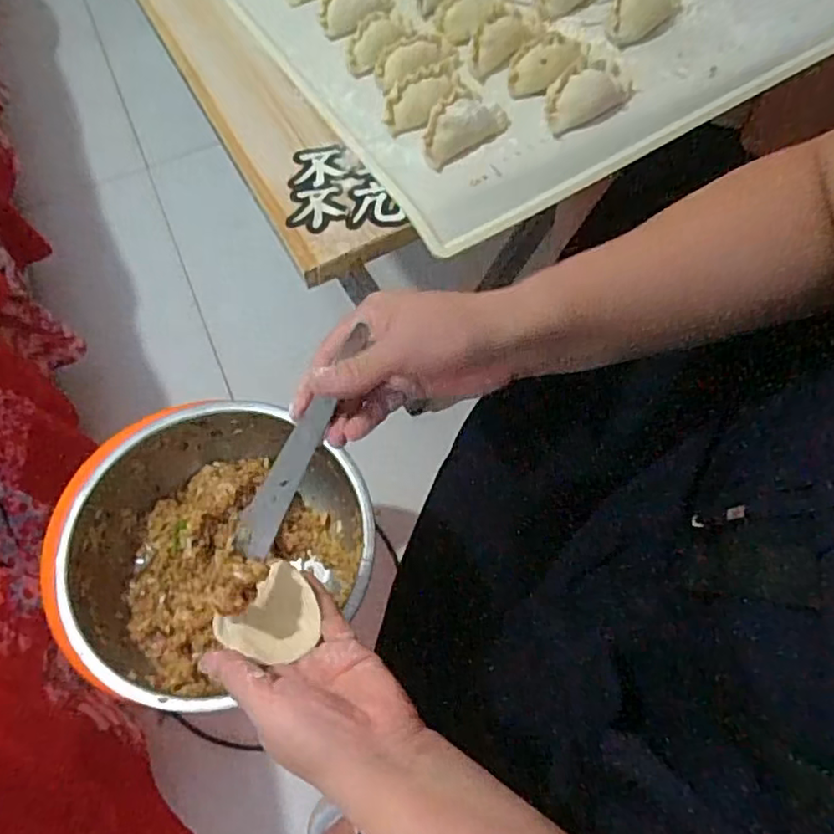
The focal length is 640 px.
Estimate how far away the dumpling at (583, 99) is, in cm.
39.3
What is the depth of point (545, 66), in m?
0.398
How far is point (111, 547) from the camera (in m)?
0.457
